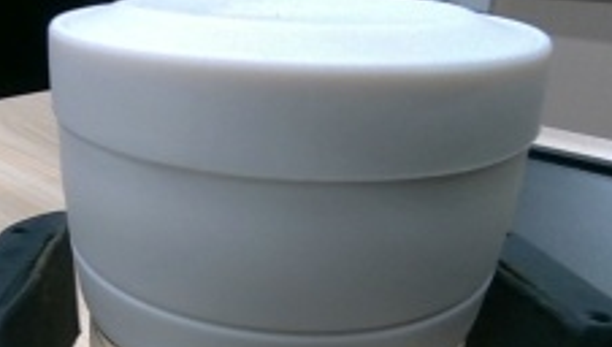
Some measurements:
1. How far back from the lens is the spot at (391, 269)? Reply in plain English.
Measured from the camera, the spot at (391, 269) is 0.064 m away.
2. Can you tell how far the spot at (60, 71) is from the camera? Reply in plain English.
The camera is separated from the spot at (60, 71) by 0.062 m.
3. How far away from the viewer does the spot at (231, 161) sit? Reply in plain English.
The spot at (231, 161) is at a depth of 0.056 m.
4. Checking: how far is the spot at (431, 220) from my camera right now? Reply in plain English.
The distance from the camera to the spot at (431, 220) is 0.064 m.
